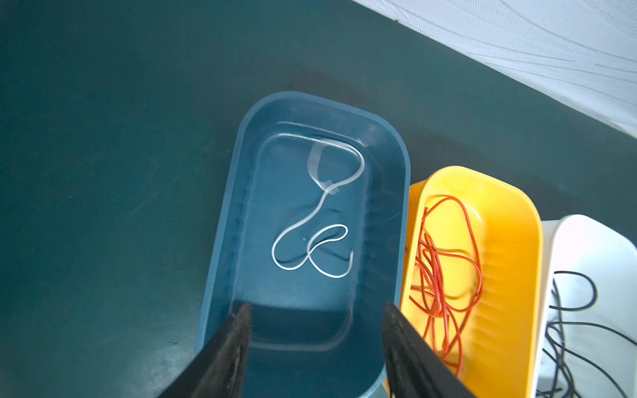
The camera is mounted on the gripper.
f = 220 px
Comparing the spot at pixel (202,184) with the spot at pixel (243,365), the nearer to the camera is the spot at pixel (243,365).
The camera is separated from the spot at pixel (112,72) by 22.3 cm.
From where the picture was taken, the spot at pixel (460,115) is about 31.6 cm away.
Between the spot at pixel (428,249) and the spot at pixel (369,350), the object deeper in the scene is the spot at pixel (428,249).
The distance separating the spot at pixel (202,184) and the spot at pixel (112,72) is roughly 13.6 cm.
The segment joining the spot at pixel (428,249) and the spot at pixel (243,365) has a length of 25.1 cm.
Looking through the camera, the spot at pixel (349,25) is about 28.8 cm away.
